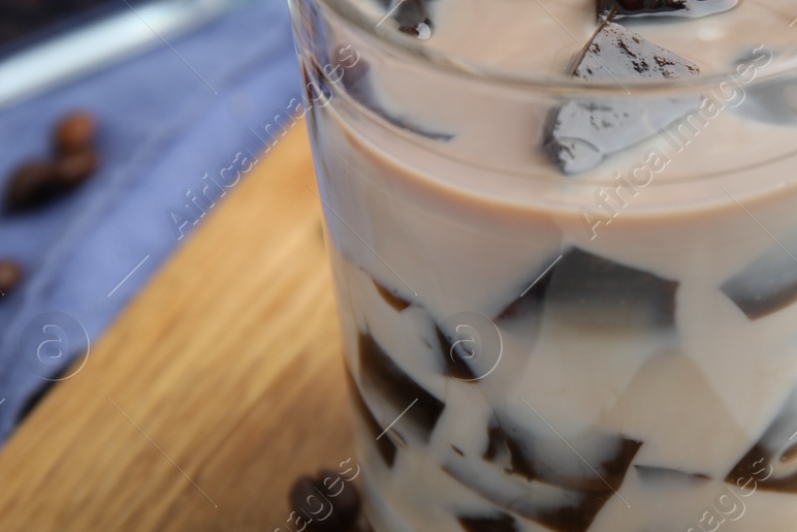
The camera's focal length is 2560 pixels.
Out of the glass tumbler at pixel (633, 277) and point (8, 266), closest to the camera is the glass tumbler at pixel (633, 277).
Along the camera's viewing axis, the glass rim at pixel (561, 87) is 273 mm out.
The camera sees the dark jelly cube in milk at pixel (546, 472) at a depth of 305 mm.
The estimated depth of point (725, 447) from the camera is 305 mm.
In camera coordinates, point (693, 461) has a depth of 304 mm.
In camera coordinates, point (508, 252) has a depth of 286 mm.
